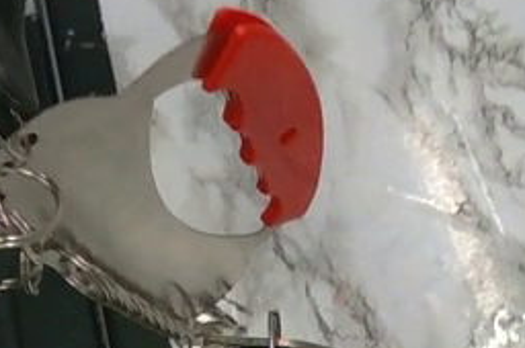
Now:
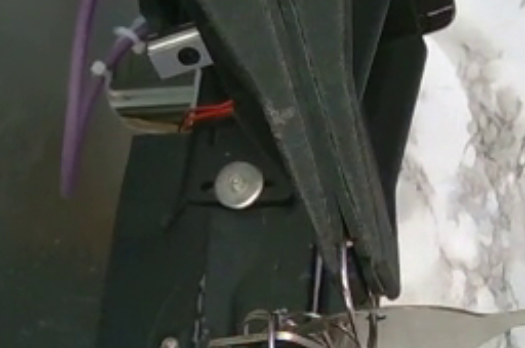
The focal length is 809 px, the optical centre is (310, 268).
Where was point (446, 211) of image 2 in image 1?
[184, 136]
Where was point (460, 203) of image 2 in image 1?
[196, 125]
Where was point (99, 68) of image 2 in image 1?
out of view
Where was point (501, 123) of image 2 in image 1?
hidden
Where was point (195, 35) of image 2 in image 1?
out of view
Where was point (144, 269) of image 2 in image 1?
out of view
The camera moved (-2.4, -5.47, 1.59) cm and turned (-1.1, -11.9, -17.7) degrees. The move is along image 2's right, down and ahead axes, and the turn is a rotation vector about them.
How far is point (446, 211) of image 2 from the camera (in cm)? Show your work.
In image 1: (184, 136)
Lens distortion: small
Corrected for the turn = (184, 136) rotated by (1.1, 11.9, 17.7) degrees = (399, 115)
Shift in y = 115 − 211 = -96 px
Pixels from centre = 115 − 268 = -153 px
Depth = (focal length × move down − pixels from centre × move ahead) ÷ shift = (809 × (-5.47) − (-153) × 1.59) ÷ (-96) = (-4425.23 − (-243.27)) ÷ (-96) = -4181.96 ÷ (-96) = 43.6 cm
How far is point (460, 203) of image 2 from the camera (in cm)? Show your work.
In image 1: (196, 125)
Lens distortion: small
Corrected for the turn = (196, 125) rotated by (1.1, 11.9, 17.7) degrees = (413, 107)
Shift in y = 107 − 203 = -96 px
Pixels from centre = 107 − 268 = -161 px
Depth = (focal length × move down − pixels from centre × move ahead) ÷ shift = (809 × (-5.47) − (-161) × 1.59) ÷ (-96) = (-4425.23 − (-255.99)) ÷ (-96) = -4169.24 ÷ (-96) = 43.4 cm
